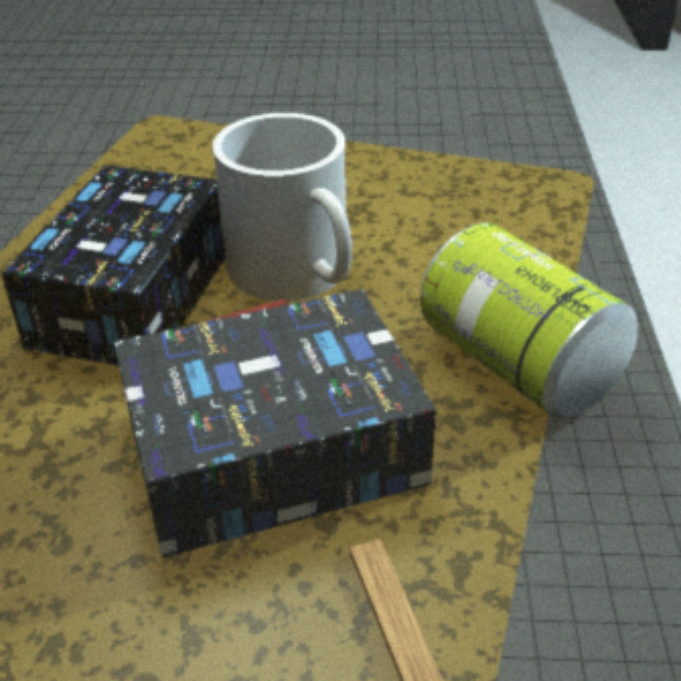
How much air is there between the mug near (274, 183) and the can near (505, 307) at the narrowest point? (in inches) 1.9
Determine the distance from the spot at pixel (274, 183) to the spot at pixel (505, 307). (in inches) 6.3
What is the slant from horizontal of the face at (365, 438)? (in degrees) 89
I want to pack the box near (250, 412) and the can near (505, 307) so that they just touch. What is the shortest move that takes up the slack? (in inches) 1.5
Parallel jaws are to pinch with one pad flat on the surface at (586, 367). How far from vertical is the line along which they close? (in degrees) 90
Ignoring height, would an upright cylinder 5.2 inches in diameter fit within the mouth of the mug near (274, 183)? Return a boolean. false
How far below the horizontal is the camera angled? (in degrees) 40
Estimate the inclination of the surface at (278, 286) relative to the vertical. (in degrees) 0
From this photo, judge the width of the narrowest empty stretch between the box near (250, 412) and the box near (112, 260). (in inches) 1.3
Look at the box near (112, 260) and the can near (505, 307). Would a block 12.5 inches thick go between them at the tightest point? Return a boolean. false
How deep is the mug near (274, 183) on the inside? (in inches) 3.5
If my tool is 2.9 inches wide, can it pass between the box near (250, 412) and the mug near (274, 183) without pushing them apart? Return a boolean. false
